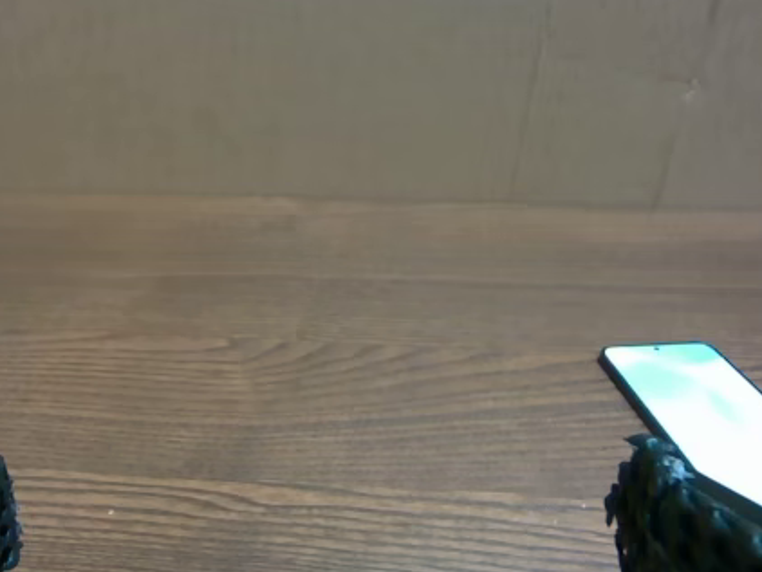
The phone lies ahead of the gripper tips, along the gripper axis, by 19.3 cm.
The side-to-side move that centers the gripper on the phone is 23.0 cm right.
